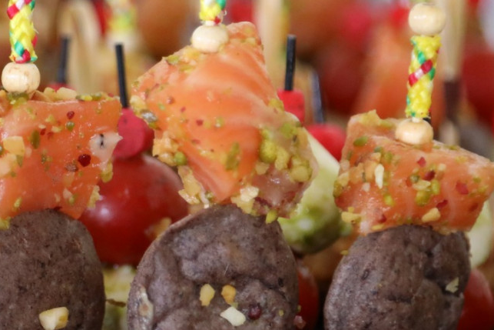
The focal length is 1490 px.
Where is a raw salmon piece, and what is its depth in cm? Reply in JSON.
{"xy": [227, 127], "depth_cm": 27.7}
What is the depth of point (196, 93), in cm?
27.7
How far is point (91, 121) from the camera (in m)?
0.287
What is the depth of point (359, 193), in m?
0.290
